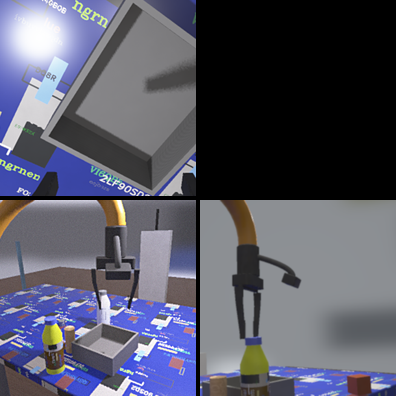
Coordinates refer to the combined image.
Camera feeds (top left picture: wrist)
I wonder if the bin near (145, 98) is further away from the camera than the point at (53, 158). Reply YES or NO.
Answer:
NO
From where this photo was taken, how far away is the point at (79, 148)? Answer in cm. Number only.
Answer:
25.8
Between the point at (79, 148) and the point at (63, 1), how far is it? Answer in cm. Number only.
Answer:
15.0
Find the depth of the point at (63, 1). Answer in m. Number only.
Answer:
0.248
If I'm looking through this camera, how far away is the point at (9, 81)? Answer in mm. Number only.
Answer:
286
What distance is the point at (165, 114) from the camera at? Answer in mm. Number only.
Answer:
284
